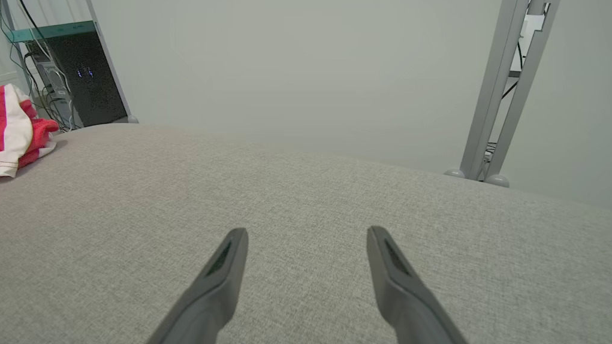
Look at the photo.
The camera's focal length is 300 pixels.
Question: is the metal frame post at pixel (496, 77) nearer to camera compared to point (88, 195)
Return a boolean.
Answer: false

